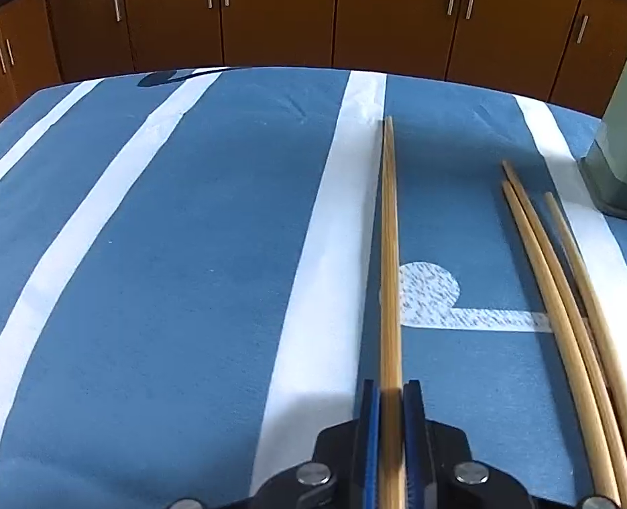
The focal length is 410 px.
> I want to know how far the blue striped tablecloth at 123,326 is from the camera.
It's roughly 149 millimeters from the lens.
> Is pixel 454,198 more than 100 millimeters from where the picture was taken? Reply YES or NO.
YES
> What's the depth of pixel 468,279 in this frame?
That's 161 millimeters.
> What depth does the camera see the loose chopsticks at 565,338 at?
134 millimeters from the camera.
> Pixel 114,45 is how far from the camera?
1300 millimeters.
> depth of pixel 510,17
That's 1040 millimeters.
